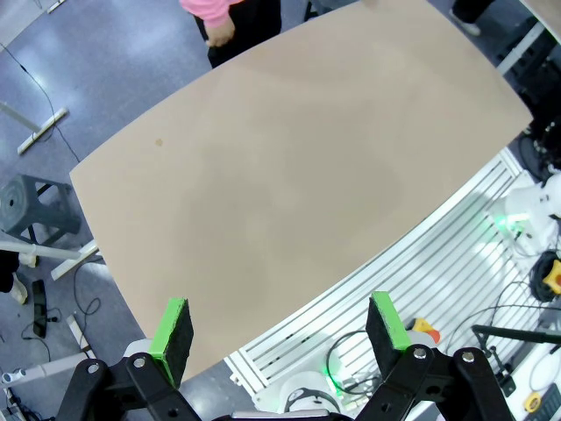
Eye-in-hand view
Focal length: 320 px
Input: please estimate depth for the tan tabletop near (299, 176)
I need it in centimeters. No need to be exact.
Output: roughly 69 centimeters
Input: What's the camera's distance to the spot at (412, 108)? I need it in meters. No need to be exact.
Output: roughly 0.71 meters
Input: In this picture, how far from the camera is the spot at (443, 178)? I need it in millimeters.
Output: roughly 676 millimeters
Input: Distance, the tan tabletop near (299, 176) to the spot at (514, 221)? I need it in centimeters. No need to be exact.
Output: roughly 64 centimeters
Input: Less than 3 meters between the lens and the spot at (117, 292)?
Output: yes
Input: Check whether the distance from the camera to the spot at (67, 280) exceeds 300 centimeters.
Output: no
